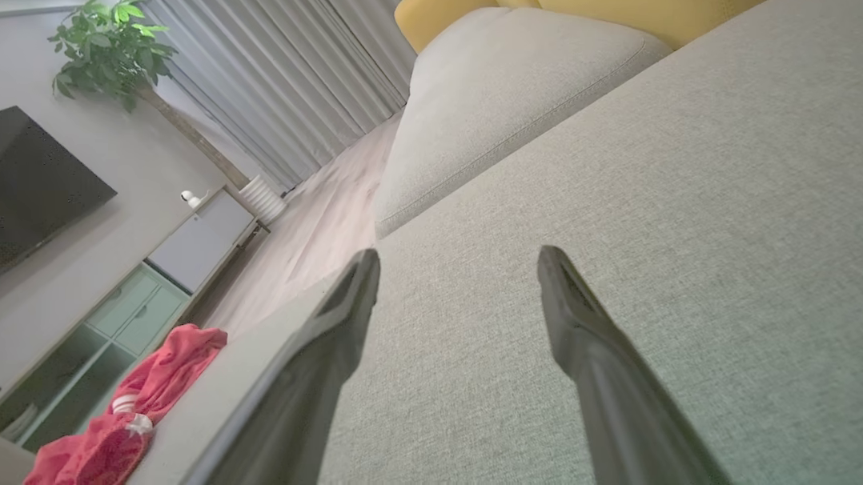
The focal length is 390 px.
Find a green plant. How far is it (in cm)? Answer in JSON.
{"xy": [109, 53], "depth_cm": 259.3}
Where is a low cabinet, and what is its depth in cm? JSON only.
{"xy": [101, 326], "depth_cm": 181.8}
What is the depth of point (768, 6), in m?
0.367
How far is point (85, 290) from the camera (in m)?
2.132
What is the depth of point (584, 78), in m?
0.570
